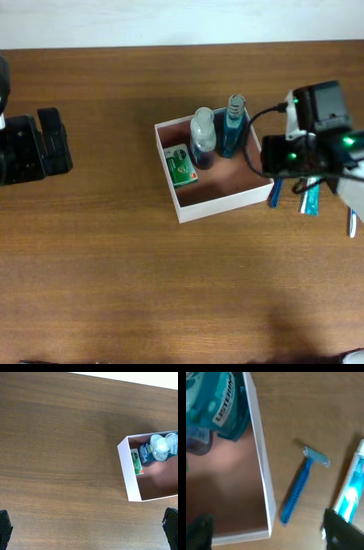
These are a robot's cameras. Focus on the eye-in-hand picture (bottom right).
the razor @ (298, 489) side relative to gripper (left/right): Right.
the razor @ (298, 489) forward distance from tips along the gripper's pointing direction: 123 millimeters.
